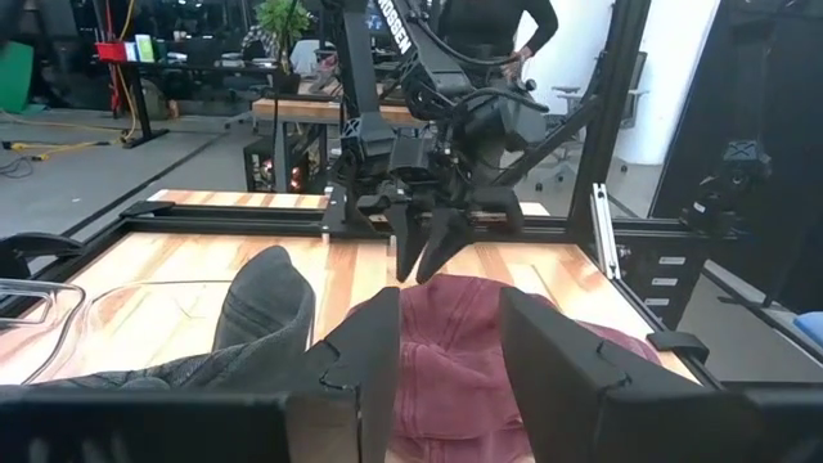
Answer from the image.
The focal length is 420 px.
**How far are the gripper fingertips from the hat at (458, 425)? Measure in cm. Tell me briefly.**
roughly 21.9 cm

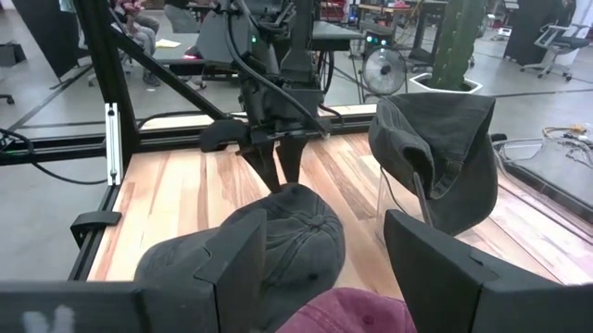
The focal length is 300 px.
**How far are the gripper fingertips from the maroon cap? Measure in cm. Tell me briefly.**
roughly 16.9 cm

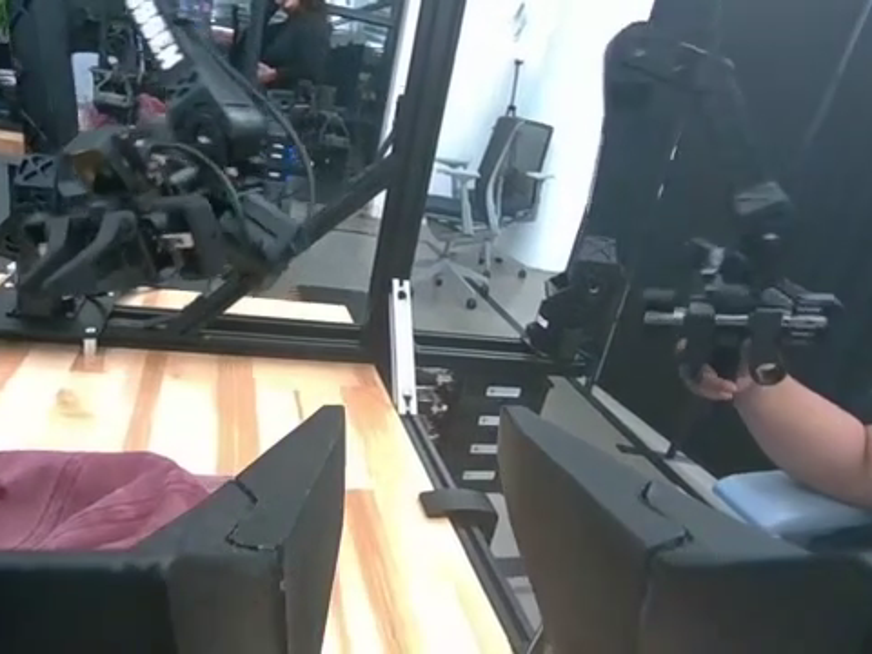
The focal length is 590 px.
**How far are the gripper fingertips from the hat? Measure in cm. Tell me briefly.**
roughly 32.7 cm

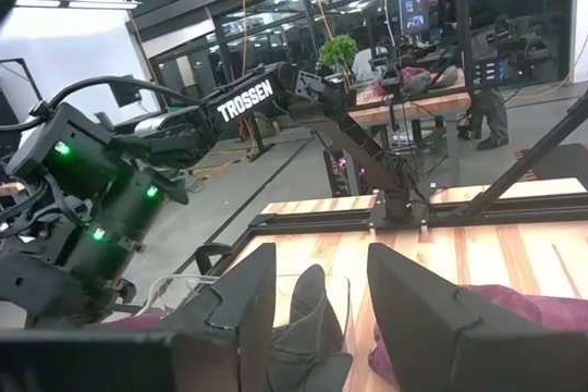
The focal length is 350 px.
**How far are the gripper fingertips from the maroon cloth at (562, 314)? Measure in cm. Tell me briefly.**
roughly 44.9 cm

